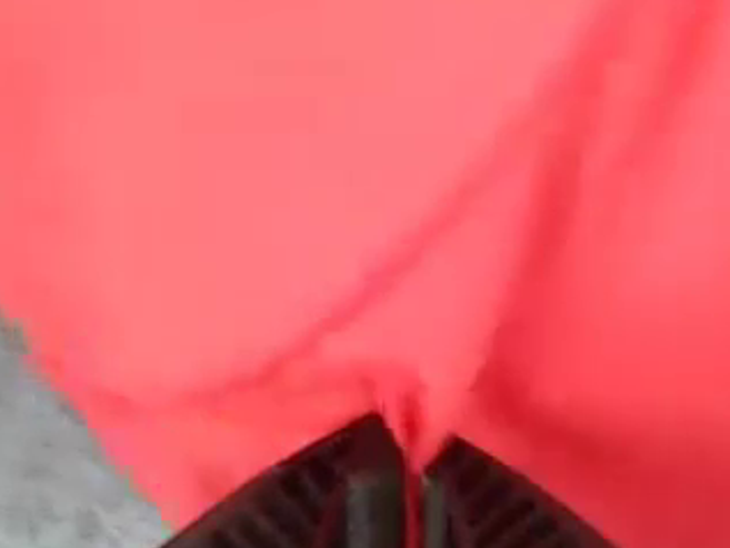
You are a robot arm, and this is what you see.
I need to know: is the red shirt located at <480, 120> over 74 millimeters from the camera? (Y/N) Y
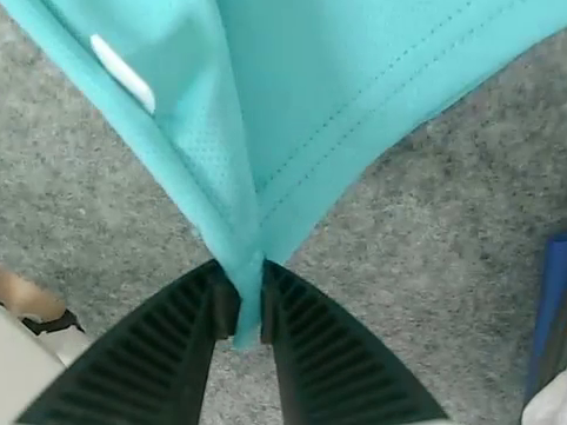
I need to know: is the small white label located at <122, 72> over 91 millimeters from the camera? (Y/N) Y
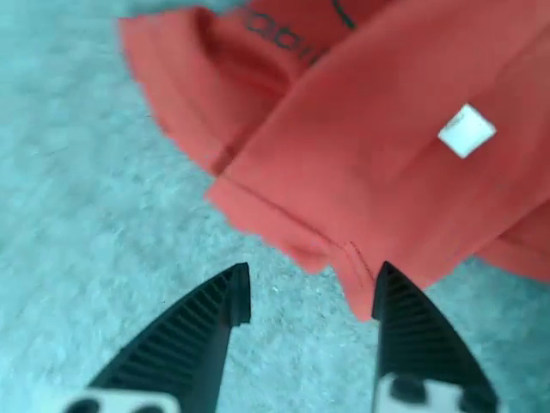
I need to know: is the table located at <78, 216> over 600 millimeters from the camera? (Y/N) N
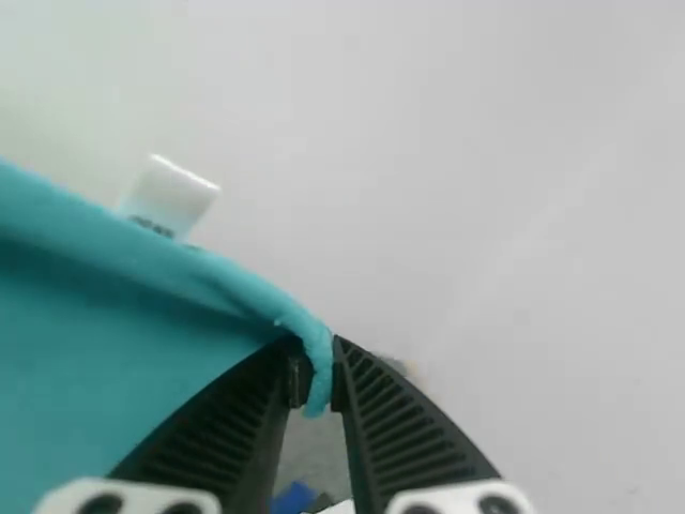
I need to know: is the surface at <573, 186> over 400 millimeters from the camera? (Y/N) Y
